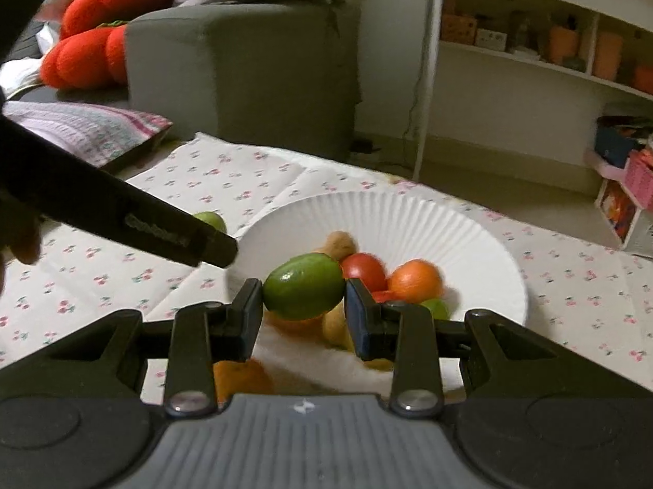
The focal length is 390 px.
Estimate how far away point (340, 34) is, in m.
0.865
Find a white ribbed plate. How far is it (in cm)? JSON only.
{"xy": [399, 229], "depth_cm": 32.6}
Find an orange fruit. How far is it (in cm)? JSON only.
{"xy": [414, 282], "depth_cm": 24.3}
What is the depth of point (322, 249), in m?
0.291
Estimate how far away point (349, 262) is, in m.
0.267
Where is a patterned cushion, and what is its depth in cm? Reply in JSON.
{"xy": [99, 135], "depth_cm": 45.6}
